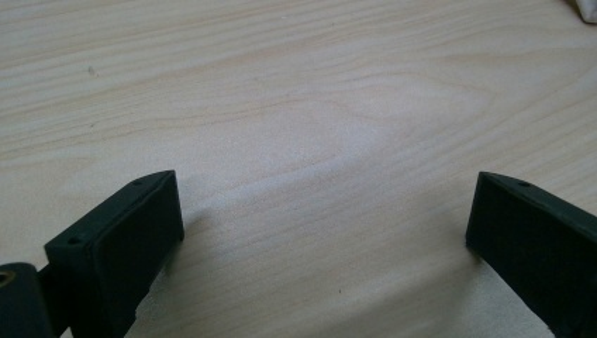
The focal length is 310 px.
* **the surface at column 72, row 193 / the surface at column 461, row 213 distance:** 0.134 m
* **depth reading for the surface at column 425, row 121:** 0.119 m
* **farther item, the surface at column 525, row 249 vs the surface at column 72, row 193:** the surface at column 72, row 193
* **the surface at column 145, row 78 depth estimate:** 0.129 m
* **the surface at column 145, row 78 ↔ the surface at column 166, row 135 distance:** 0.032 m
